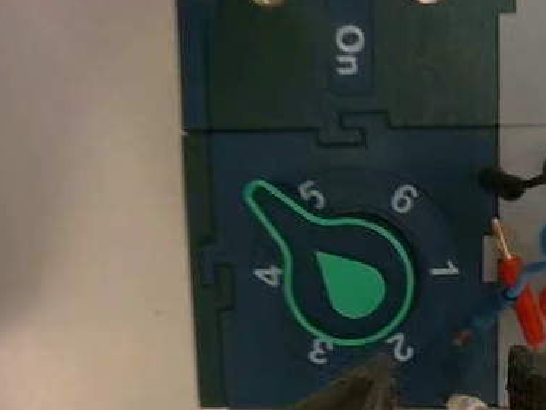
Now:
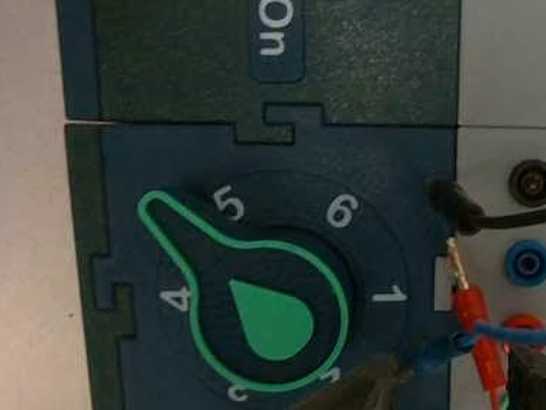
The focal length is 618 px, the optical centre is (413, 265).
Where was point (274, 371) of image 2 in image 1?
[354, 327]
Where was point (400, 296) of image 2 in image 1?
[453, 269]
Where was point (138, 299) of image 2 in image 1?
[237, 276]
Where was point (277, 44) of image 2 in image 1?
[351, 65]
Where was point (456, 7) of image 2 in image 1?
[495, 30]
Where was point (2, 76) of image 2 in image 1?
[110, 109]
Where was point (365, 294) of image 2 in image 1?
[425, 268]
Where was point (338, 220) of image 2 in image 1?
[401, 207]
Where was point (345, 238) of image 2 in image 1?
[407, 221]
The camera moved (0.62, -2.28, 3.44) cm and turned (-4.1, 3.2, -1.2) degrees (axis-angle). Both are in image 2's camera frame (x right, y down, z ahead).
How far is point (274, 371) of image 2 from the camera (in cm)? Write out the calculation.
Match in image 1: (354, 327)
Lens distortion: small
Corrected for the turn = (354, 327) rotated by (4.1, -3.2, 1.2) degrees = (318, 281)
Parallax in y = 281 - 371 = -90 px
Pixels from centre = 281 - 265 = 16 px
Depth = (focal length × move down - pixels from centre × move ahead) / parallax = (618 × (-2.28) - 16 × 3.44) / (-90) = (-1409.04 - 55.04) / (-90) = -1464.08 / (-90) = 16.3 cm
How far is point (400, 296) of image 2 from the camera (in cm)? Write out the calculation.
Match in image 1: (453, 269)
Lens distortion: small
Corrected for the turn = (453, 269) rotated by (4.1, -3.2, 1.2) degrees = (419, 225)
Parallax in y = 225 - 296 = -71 px
Pixels from centre = 225 - 265 = -40 px
Depth = (focal length × move down - pixels from centre × move ahead) / parallax = (618 × (-2.28) - (-40) × 3.44) / (-71) = (-1409.04 - (-137.6)) / (-71) = -1271.44 / (-71) = 17.9 cm
